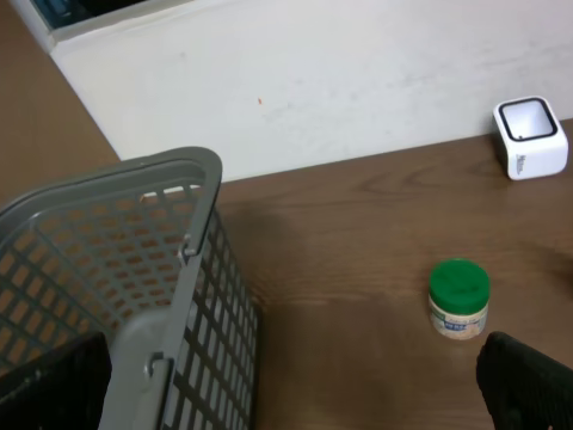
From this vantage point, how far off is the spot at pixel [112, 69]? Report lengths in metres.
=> Approximately 0.714 m.
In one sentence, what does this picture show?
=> It shows a grey plastic basket, a green-lidded jar and a small white object on a brown wood-look surface, seen from a gripper's camera.
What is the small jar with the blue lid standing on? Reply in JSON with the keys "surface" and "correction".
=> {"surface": "brown wood-look surface", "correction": "the jar's lid is green, not blue"}
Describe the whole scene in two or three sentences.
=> A grey plastic basket with a grid of holes stands on the left of a dark brown wood-look surface. To the right are a small jar with a green lid and, farther back, a white object with a dark-rimmed square face. A white wall-like surface runs behind them, and black gripper fingers show at the lower corners.
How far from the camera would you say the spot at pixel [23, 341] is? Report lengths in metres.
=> Approximately 0.442 m.
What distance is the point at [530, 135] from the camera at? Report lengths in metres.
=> Approximately 0.610 m.
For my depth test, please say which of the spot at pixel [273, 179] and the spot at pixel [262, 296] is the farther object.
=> The spot at pixel [273, 179].
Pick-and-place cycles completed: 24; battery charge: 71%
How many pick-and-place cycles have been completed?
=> 24 pick-and-place cycles have been completed.
